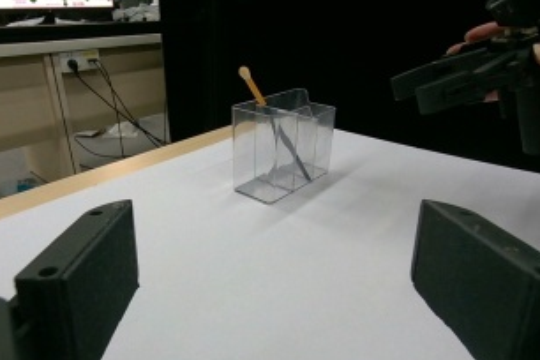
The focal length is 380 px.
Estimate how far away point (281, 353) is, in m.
0.25
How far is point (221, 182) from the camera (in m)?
0.48
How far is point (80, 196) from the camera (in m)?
0.44
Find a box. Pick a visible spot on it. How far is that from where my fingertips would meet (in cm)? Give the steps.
Where the fingertips would meet: pixel (277, 221), depth ≈ 11.4 cm
Box: pixel (283, 129), depth ≈ 39.8 cm
Forward = object depth - fingertip depth = 39.8 - 11.4 = 28.4 cm
Right of the fingertips ≈ 3.0 cm
Down from the fingertips ≈ -7.6 cm
Straight-line distance = √(forward² + right² + down²) = √(28.4² + 3.0² + (-7.6)²) = 29.6 cm
